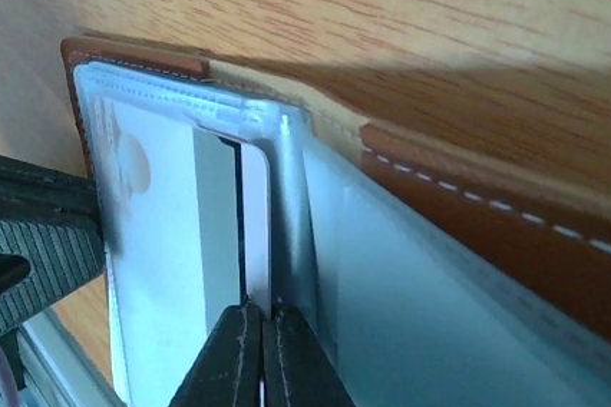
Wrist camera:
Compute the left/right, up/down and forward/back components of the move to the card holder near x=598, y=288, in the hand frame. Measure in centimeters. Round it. right by 4 centimeters / up by 3 centimeters / back by 2 centimeters
